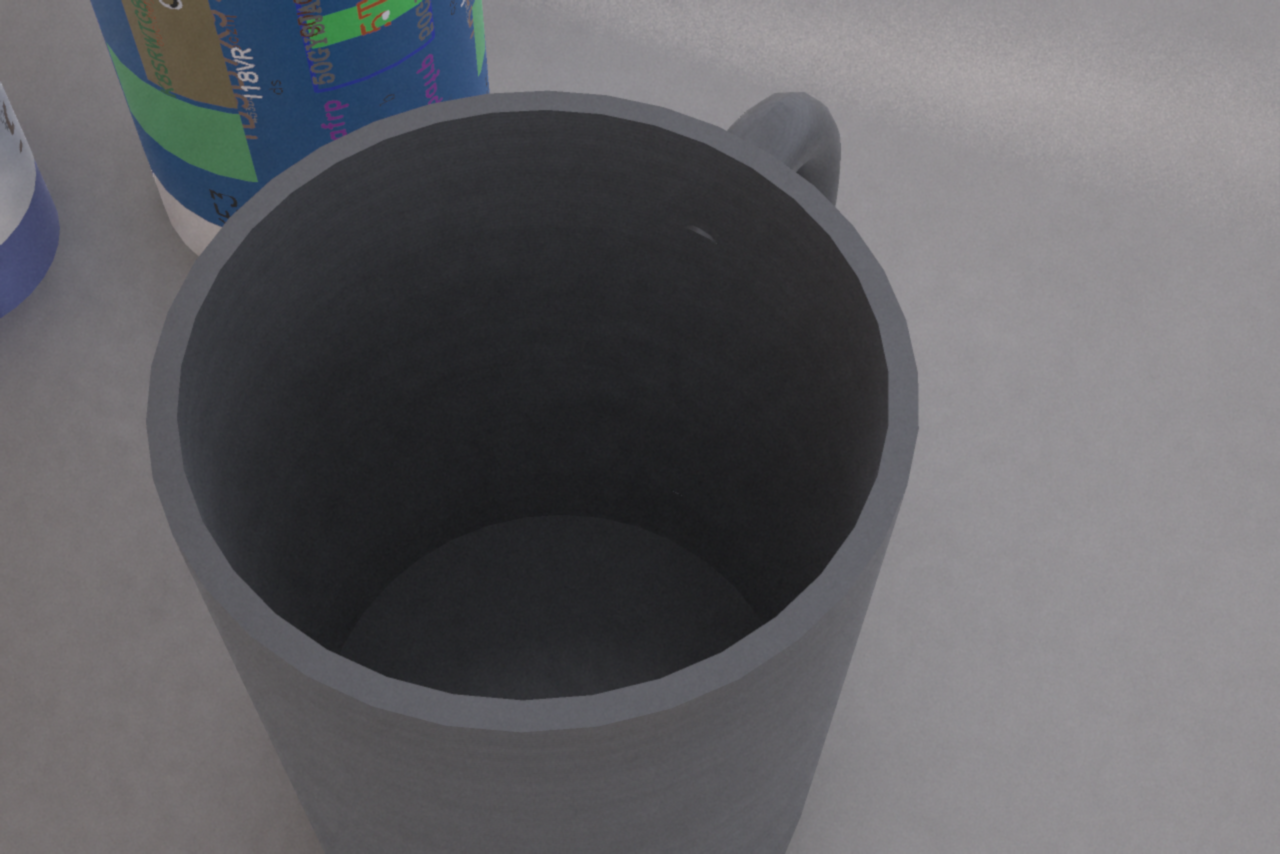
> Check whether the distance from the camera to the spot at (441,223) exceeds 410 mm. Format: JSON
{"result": false}
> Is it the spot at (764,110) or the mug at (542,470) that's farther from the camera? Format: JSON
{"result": "mug at (542,470)"}
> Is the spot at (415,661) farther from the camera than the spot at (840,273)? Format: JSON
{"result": true}
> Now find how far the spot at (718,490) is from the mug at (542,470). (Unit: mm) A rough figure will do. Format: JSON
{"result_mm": 29}
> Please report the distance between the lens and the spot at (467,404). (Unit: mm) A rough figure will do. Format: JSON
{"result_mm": 225}
